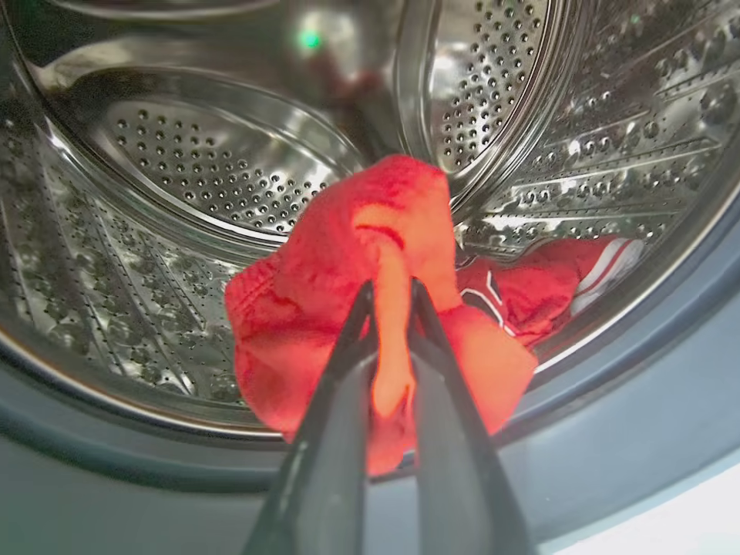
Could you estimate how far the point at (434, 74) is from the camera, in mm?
392 mm.
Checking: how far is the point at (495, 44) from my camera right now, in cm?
37.6 cm.
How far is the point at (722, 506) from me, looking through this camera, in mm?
213 mm.
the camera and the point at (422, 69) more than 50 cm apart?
Nope.
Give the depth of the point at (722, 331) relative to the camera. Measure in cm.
18.6 cm.
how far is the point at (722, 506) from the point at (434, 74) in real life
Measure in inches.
16.8 in.
